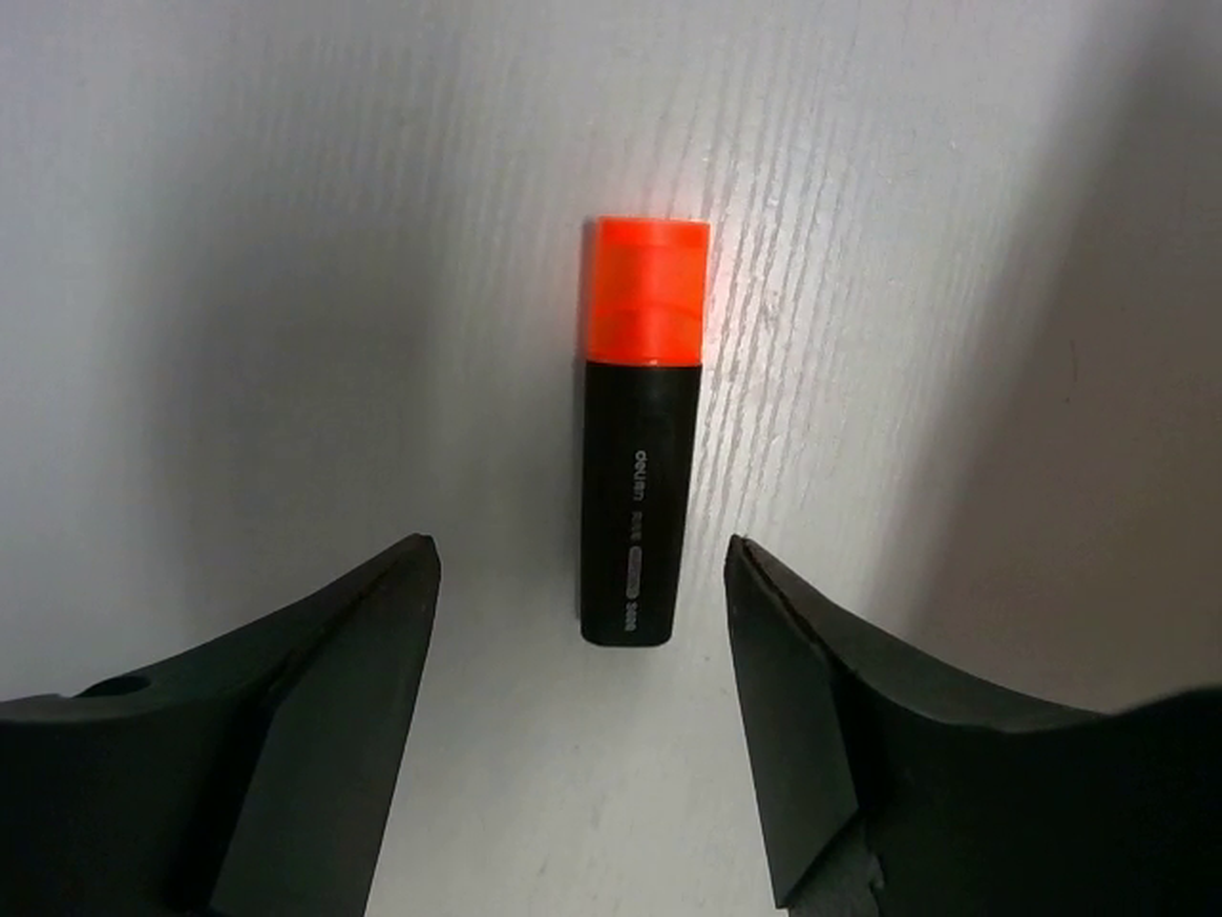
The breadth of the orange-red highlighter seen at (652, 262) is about 2.6 cm.
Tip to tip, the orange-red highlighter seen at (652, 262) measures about 10.3 cm.
